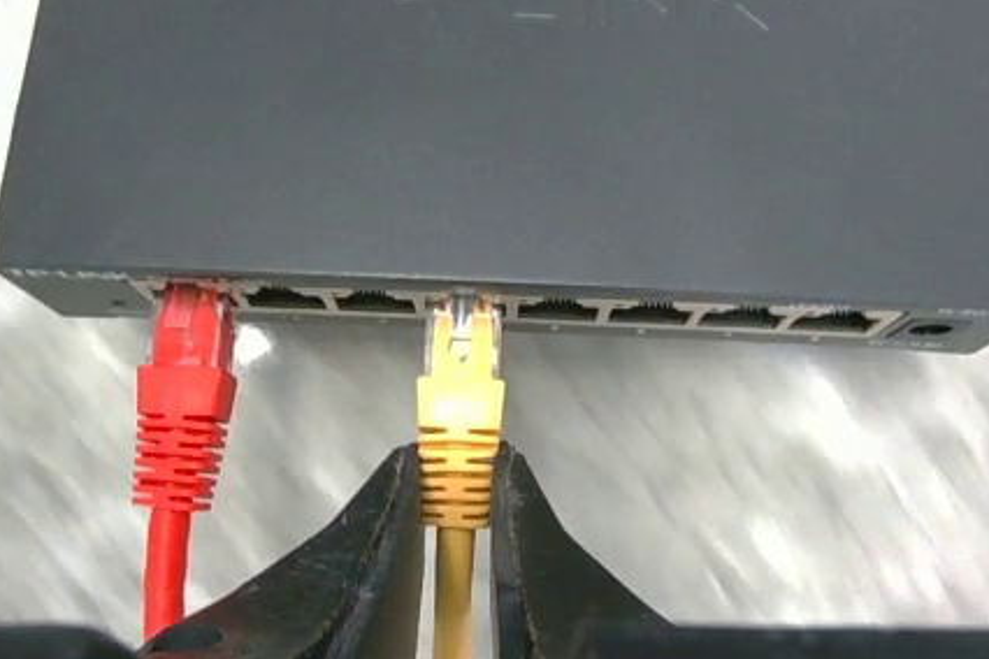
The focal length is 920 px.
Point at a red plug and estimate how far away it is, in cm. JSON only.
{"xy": [184, 388], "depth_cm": 13.9}
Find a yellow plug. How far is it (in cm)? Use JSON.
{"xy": [463, 388], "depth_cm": 13.5}
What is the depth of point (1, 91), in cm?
19.2
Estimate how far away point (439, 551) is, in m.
0.143
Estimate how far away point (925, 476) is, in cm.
19.3
